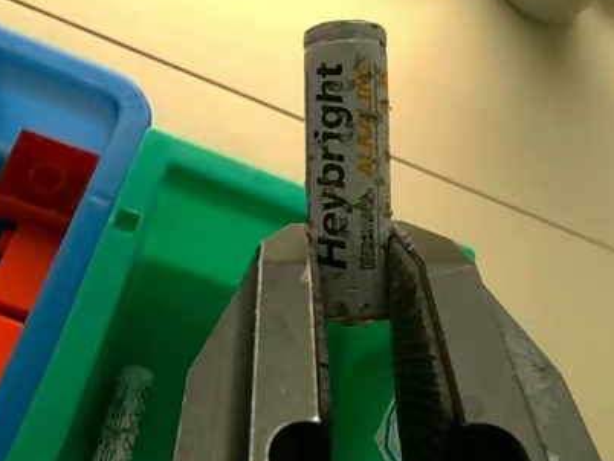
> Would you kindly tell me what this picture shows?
It shows a gripper holding a worn Heybright alkaline battery above a green bin, with a blue bin of red and orange blocks beside it.
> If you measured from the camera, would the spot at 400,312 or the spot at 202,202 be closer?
The spot at 400,312, it seems.
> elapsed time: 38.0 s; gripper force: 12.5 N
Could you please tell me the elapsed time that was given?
38.0 s
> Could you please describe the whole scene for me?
A gripper's two grey metal jaws are holding a worn, speckled cylindrical battery labelled "Heybright" and "Alkaline". Below it is a green bin with a worn, pale cylindrical object inside, and to the left is a blue bin containing red and orange blocks. The bins rest on a pale cream or yellowish surface with a dark line running across it.
